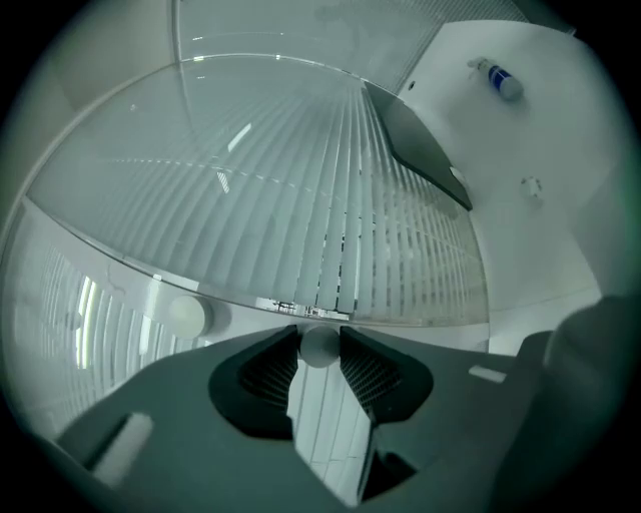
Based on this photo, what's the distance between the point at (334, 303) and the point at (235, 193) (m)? Around 0.161 m
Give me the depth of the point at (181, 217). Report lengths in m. Around 0.129 m
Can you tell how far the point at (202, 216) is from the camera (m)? Around 0.136 m
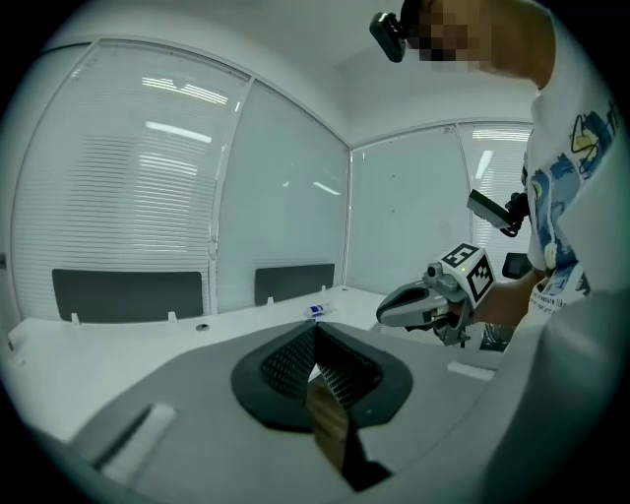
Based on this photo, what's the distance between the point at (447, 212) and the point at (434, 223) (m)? Around 0.142 m
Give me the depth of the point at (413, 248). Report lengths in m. Around 1.112 m
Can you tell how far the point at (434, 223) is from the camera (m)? Around 0.999 m
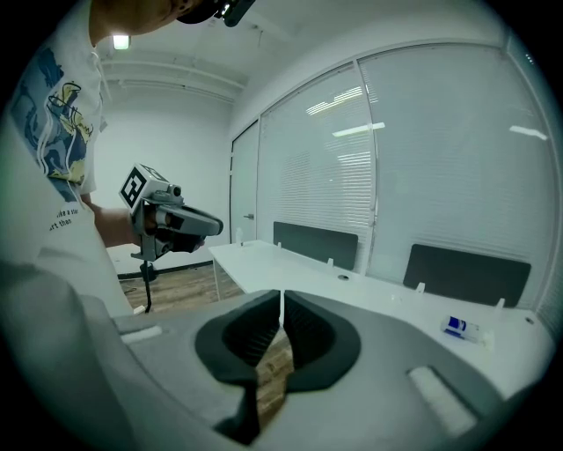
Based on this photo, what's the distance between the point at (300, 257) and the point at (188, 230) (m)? Around 0.921 m
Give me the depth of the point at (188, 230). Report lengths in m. Around 0.173 m
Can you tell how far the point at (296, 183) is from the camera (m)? Around 1.100 m
